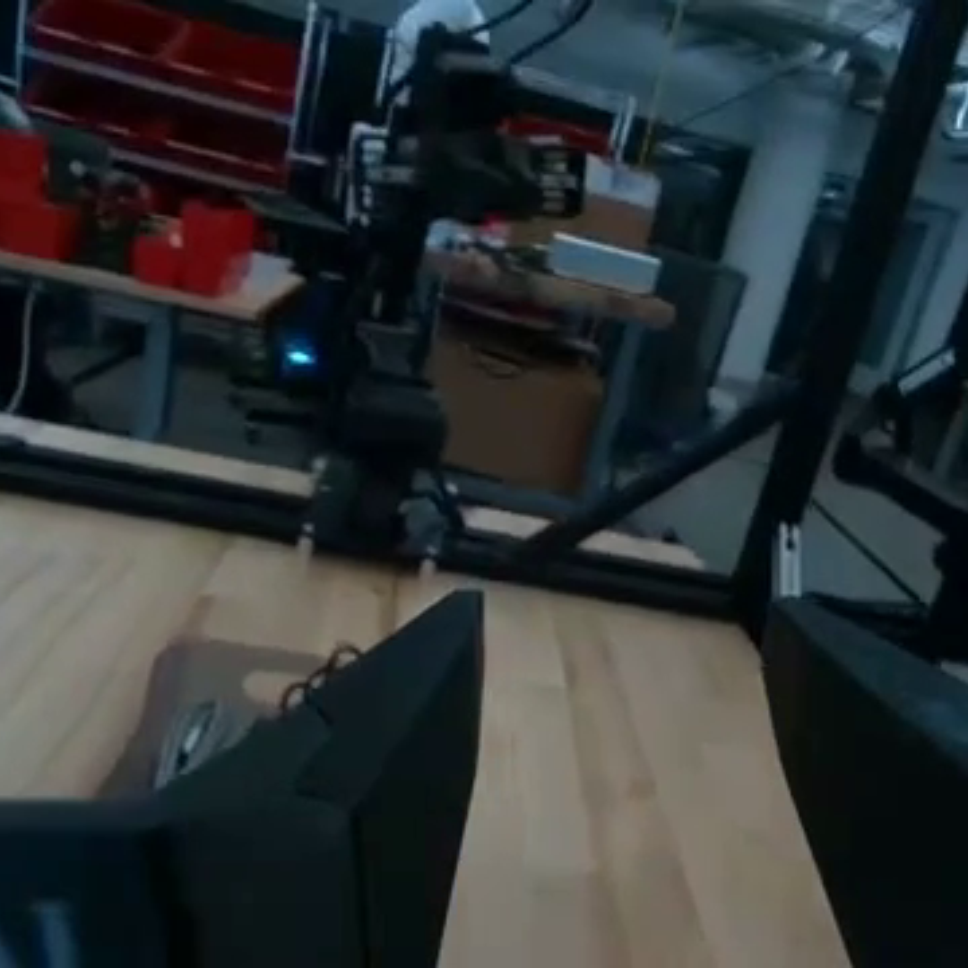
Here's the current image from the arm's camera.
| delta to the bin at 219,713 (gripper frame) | left: 18.0 centimetres, then down: 19.3 centimetres, then forward: 26.8 centimetres |
